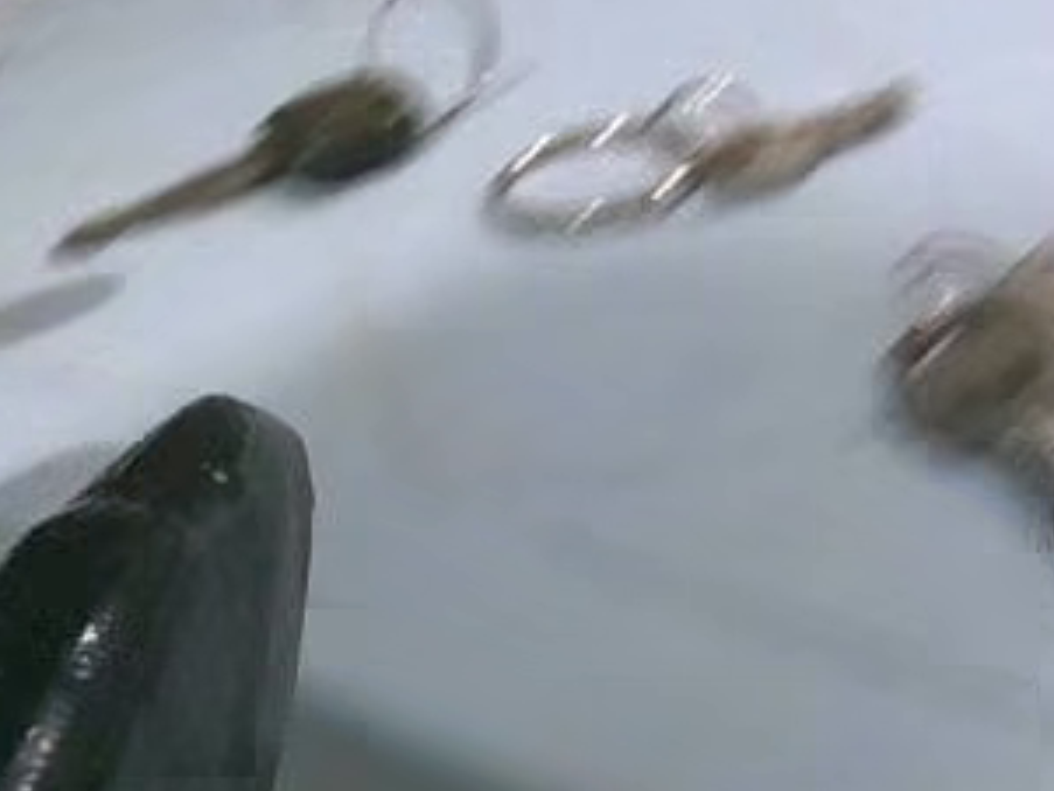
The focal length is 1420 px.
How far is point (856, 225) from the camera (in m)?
0.238
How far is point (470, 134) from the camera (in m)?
0.287
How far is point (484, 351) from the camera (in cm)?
22.1
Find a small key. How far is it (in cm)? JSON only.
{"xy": [355, 124], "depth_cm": 28.0}
